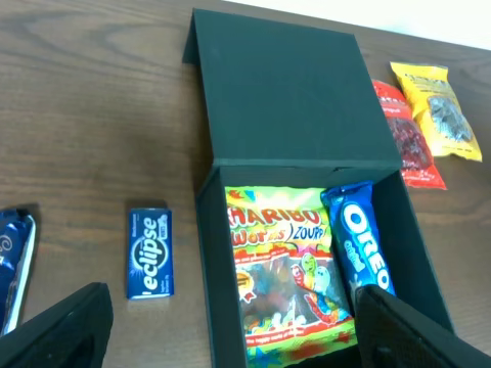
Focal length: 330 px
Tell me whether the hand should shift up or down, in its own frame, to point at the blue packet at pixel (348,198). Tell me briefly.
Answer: Shift down.
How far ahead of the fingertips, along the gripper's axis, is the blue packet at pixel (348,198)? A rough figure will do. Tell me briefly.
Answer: Around 24 centimetres forward.
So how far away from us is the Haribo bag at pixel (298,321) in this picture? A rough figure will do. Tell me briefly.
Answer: Somewhere near 29 centimetres.
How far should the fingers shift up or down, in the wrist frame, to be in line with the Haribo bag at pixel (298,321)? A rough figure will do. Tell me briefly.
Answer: Move 16 centimetres down.
